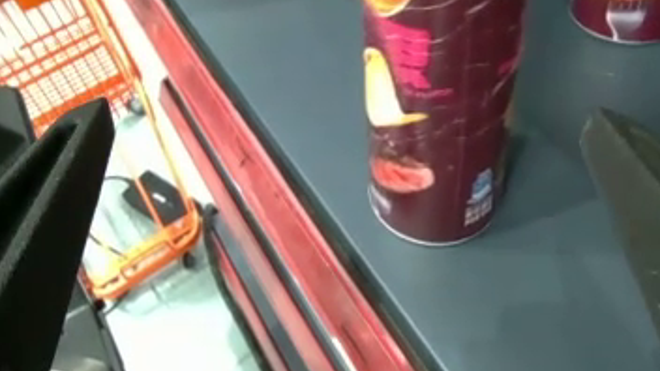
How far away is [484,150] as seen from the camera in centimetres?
25.4

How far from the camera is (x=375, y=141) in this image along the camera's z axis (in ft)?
0.89

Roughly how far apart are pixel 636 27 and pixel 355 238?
8.15 inches

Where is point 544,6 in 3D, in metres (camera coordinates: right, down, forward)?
(0.145, -0.121, 0.411)

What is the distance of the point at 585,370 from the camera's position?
0.869 feet

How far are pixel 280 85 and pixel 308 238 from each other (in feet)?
0.38

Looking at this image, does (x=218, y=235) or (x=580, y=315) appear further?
(x=218, y=235)

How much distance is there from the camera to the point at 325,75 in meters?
0.40

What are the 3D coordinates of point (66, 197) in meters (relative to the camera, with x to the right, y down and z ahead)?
(-0.042, 0.002, 0.097)

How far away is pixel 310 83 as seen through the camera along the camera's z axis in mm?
392

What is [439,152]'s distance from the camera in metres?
0.25

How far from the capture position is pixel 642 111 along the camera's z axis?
1.137 feet

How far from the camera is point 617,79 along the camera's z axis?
36.2 centimetres

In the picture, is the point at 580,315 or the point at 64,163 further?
the point at 580,315

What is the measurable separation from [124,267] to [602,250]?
1098 mm

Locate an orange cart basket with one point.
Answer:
[19,27]

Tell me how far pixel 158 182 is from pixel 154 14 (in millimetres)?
986

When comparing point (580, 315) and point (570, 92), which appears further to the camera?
point (570, 92)
